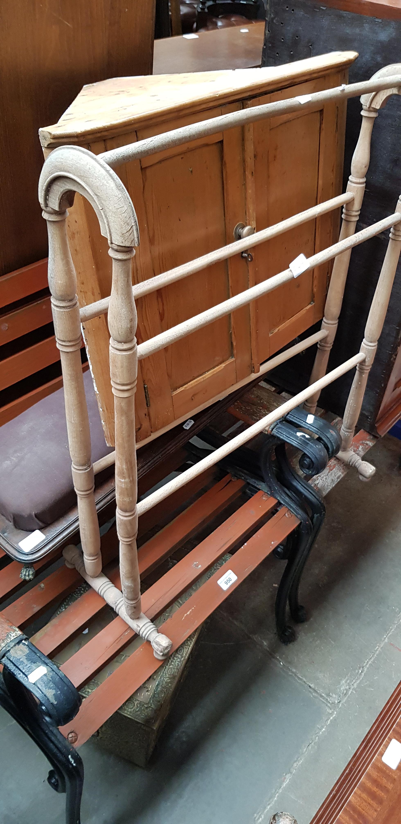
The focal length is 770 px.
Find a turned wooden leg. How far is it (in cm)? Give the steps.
Location: (124, 420)
Opposite edges: (120, 249), (130, 615)
Span in pixels = sqrt((130 - 120)^2 + (615 - 249)^2) = 366 px
Real span ≈ 60.5 cm
Depth = focal length * real span / span in pixels = 770 * 60.5 / 366 = 127.3 cm
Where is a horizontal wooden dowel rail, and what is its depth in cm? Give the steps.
Location: (219, 254)
Opposite edges: (82, 316), (352, 194)
Span in pixels = sqrt((352 - 82)^2 + (316 - 194)^2) = 296 px
Real span ≈ 55.8 cm
Depth = focal length * real span / span in pixels = 770 * 55.8 / 296 = 145.2 cm
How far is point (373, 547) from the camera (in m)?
2.417
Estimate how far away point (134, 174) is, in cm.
134.3
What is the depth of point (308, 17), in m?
1.759
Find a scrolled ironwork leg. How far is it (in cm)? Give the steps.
Location: (295, 539)
Opposite edges: (279, 438), (292, 639)
Span in pixels = sqrt((292 - 279)^2 + (639 - 438)^2) = 201 px
Real span ≈ 50.8 cm
Depth = focal length * real span / span in pixels = 770 * 50.8 / 201 = 194.6 cm
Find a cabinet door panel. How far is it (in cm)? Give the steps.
Location: (289, 194)
Opposite edges: (274, 352), (304, 85)
Span in pixels = sqrt((304 - 274)^2 + (352 - 85)^2) = 269 px
Real span ≈ 60.5 cm
Depth = focal length * real span / span in pixels = 770 * 60.5 / 269 = 173.2 cm
